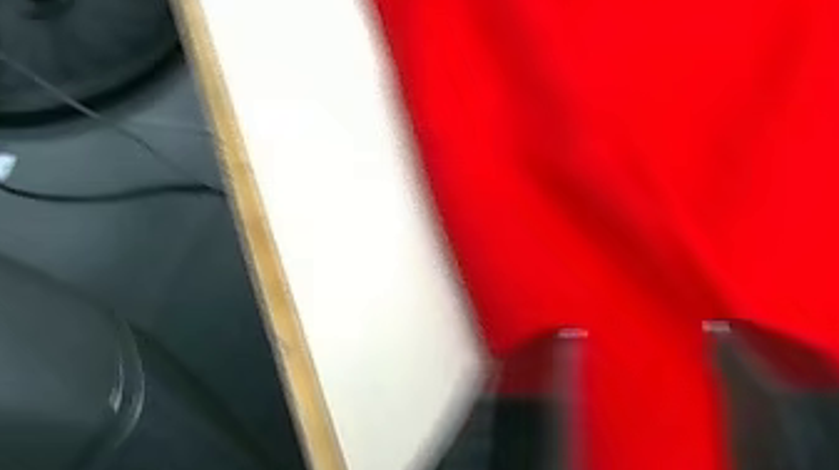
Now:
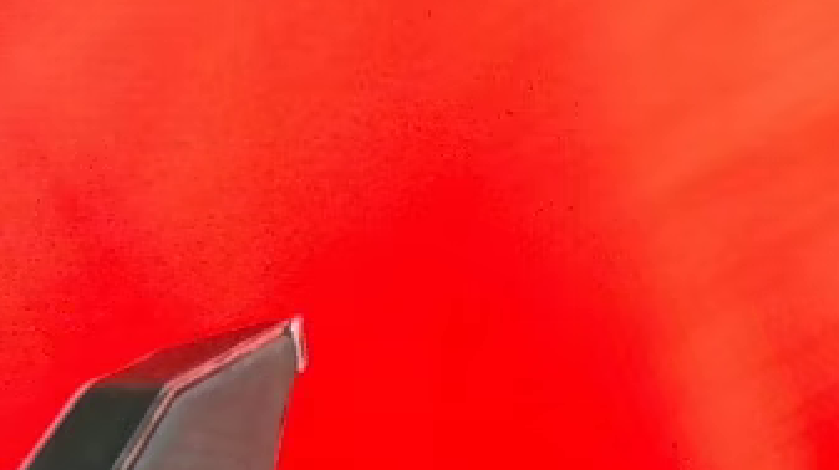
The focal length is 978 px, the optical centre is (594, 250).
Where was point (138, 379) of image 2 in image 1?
on the gripper
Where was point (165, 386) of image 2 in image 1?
on the gripper
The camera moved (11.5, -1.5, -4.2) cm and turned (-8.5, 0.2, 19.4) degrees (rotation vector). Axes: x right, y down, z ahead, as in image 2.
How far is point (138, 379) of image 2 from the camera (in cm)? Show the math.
Same point in image 1: it moves with the camera, so can't triangulate
Estimated depth ≈ 7.5 cm
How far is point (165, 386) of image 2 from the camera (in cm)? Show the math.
Same point in image 1: it moves with the camera, so can't triangulate
Estimated depth ≈ 7.2 cm
